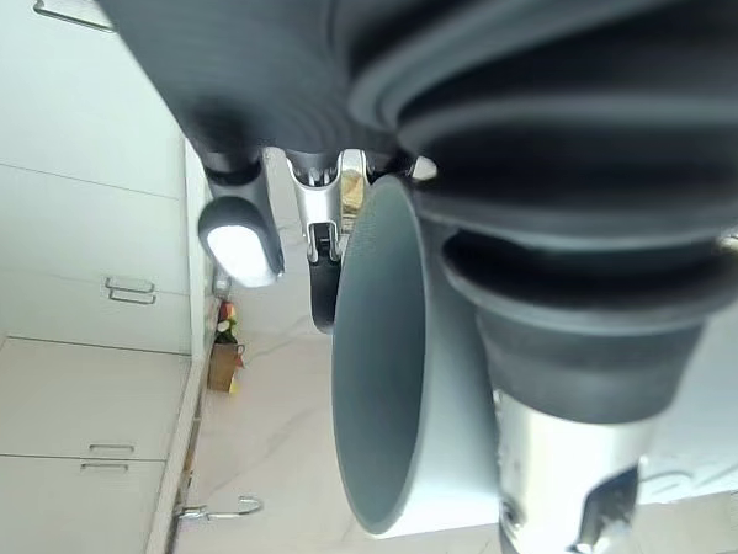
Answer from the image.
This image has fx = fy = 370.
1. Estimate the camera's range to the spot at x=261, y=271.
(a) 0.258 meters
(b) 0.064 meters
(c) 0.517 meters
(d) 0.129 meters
(d)
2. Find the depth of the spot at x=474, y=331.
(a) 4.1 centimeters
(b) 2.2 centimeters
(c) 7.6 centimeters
(c)
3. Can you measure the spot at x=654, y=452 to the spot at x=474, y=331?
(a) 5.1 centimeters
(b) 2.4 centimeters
(a)
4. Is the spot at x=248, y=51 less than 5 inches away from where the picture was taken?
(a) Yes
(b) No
(a)
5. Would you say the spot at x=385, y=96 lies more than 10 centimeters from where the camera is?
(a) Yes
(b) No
(b)
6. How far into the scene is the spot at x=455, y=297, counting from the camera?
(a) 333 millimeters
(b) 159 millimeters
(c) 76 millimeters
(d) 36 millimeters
(c)
